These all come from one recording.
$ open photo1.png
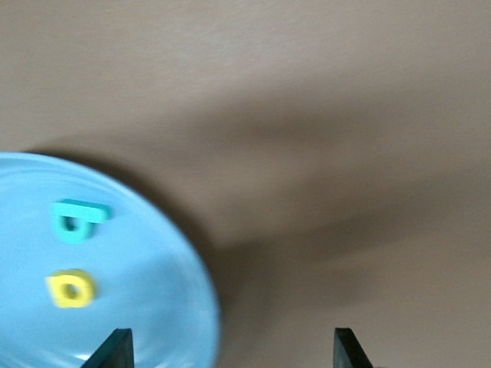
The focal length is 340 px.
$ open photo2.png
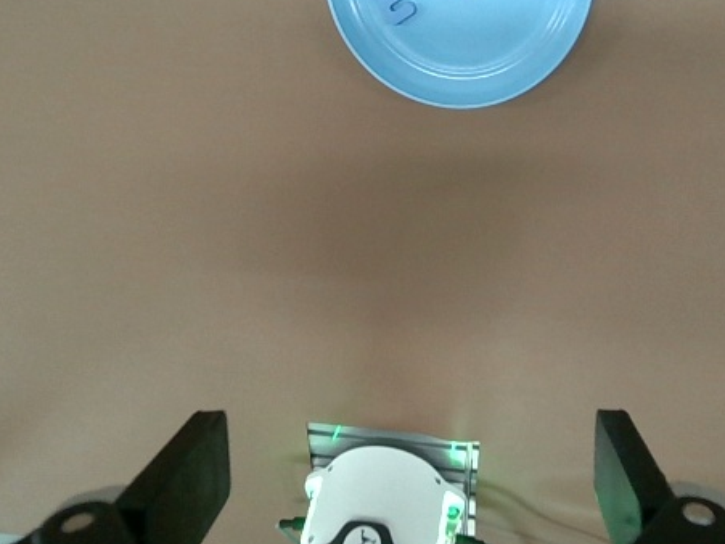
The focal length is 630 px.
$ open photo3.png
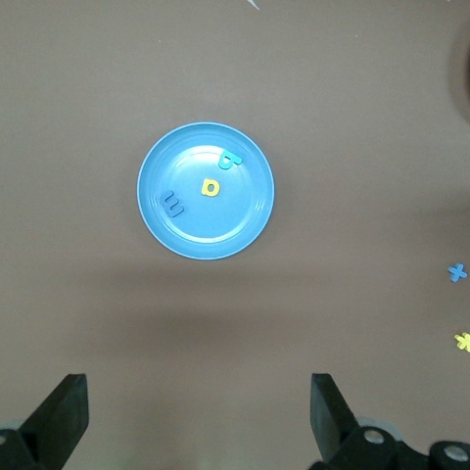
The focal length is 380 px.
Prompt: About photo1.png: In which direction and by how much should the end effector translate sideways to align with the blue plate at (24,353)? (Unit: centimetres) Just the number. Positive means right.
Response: -14.7

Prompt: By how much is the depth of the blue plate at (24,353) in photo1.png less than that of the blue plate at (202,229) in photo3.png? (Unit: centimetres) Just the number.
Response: 34.0

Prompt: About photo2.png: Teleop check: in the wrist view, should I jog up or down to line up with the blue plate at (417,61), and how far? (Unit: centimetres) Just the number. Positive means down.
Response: -13.3

